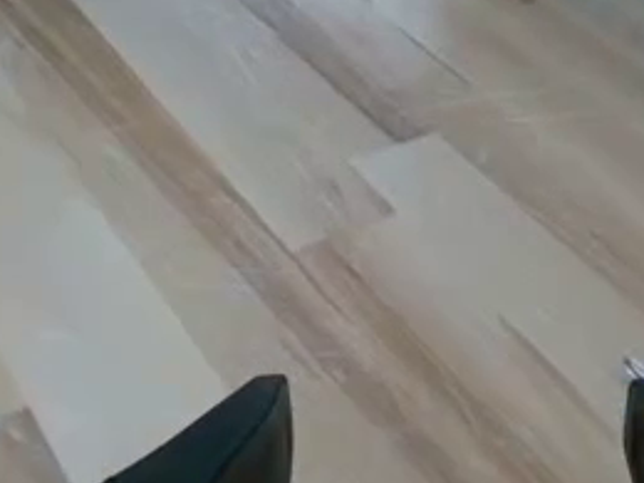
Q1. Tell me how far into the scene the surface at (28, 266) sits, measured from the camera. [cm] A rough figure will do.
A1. about 25 centimetres

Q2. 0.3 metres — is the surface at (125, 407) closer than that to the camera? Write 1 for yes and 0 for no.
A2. 1

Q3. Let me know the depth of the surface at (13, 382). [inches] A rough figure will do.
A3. about 9 inches

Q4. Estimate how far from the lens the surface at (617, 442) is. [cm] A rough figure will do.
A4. about 22 centimetres

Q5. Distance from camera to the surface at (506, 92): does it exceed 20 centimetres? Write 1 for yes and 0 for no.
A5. 1

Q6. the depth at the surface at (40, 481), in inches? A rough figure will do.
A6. about 8 inches

